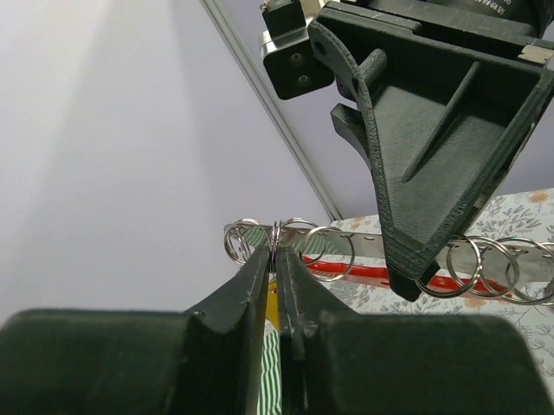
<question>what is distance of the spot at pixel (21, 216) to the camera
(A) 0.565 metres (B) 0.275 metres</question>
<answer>A</answer>
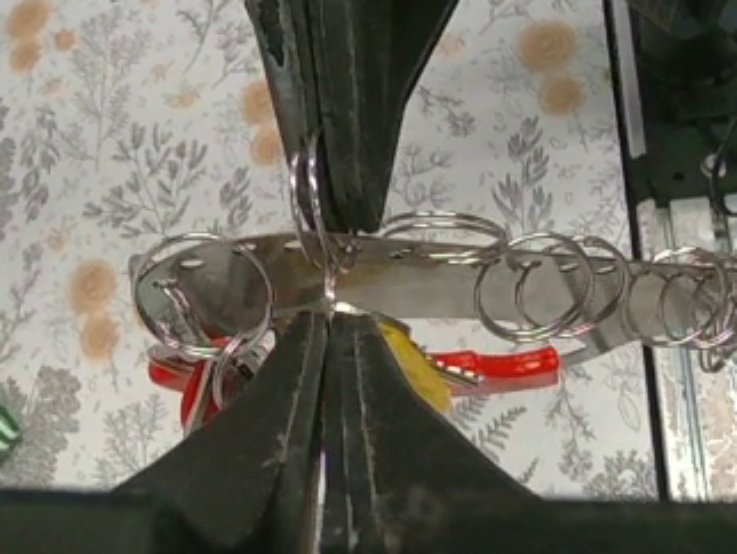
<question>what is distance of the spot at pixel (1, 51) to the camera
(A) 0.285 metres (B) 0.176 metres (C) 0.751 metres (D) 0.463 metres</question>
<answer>C</answer>
